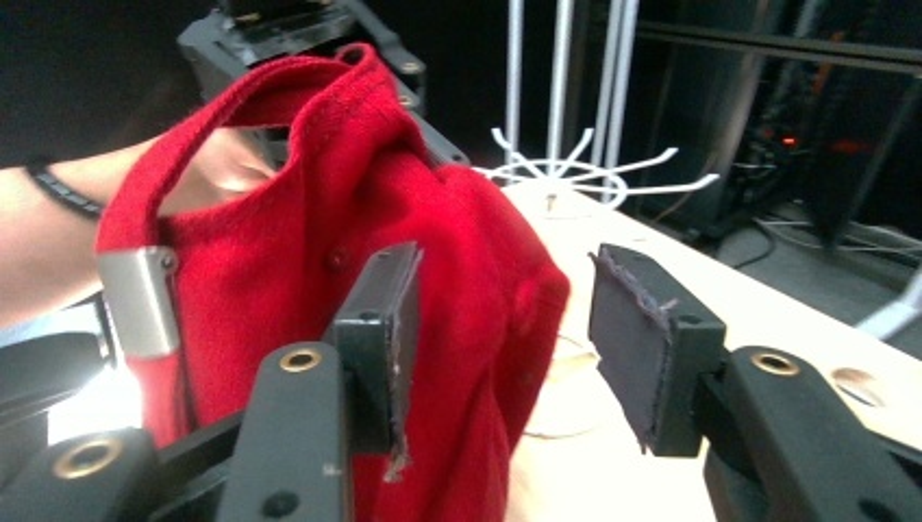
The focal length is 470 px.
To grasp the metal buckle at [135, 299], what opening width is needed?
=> About 0.017 metres, judging by the image.
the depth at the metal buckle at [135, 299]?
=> It's about 0.119 metres away.
